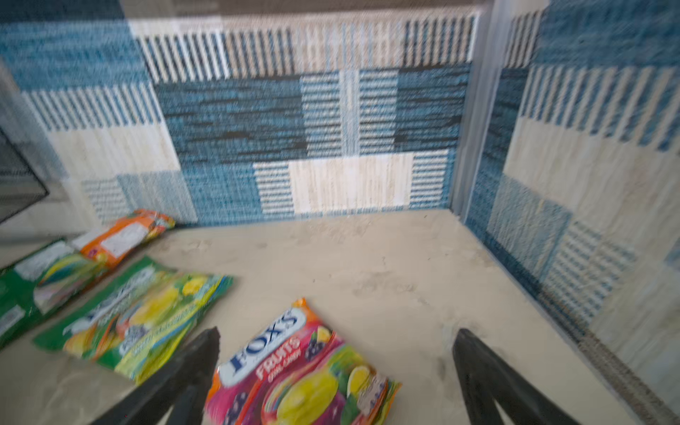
- depth reading for the spot at pixel 488,321: 28.2 cm
- distance camera to the spot at pixel 102,339: 25.8 cm
- the spot at pixel 500,98 z distance from camera: 39.3 cm
- 3D distance between the spot at pixel 349,380 and the spot at pixel 174,191: 47.8 cm
- viewer distance to the spot at pixel 310,324: 26.1 cm
- the spot at pixel 349,380 depth (from camera): 21.2 cm
- depth of the spot at pixel 79,396: 23.7 cm
- distance camera to the spot at pixel 174,191: 49.2 cm
